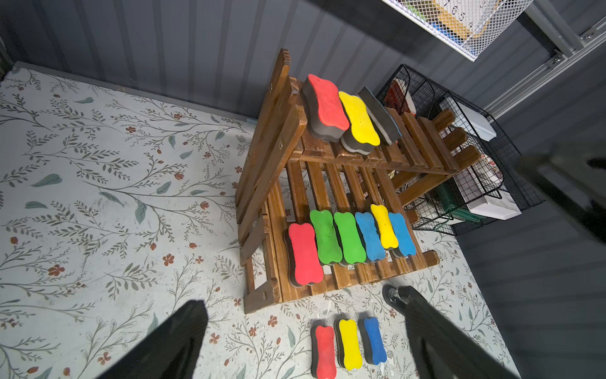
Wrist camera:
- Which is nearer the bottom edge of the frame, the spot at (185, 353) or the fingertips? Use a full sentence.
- The spot at (185, 353) is nearer the bottom of the frame than the fingertips.
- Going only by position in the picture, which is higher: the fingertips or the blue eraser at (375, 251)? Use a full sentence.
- In the picture, the blue eraser at (375, 251) appears higher than the fingertips.
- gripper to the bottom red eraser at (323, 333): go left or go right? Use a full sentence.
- To reach the bottom red eraser at (323, 333), the hand has to go right.
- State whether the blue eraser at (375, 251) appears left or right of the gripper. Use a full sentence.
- Aligning the TCP with the blue eraser at (375, 251) requires a shift to the right.
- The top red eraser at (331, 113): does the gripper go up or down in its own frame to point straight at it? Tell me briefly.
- The gripper should go up.
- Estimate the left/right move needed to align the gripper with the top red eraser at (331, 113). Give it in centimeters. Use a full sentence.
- To be in line with the top red eraser at (331, 113), the fingertips should slide 2.8 cm to the right.
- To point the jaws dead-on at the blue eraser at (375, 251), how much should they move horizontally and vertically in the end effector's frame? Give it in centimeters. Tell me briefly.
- Go 10.5 cm to the right and 12.4 cm down.
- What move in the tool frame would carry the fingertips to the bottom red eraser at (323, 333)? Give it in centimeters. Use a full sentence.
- Go 3.5 cm to the right, 28.5 cm down and 16.0 cm forward.
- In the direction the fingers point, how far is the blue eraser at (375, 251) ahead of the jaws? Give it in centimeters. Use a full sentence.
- In the gripper's forward direction, the gap from the tips to the blue eraser at (375, 251) measures 17.3 cm.
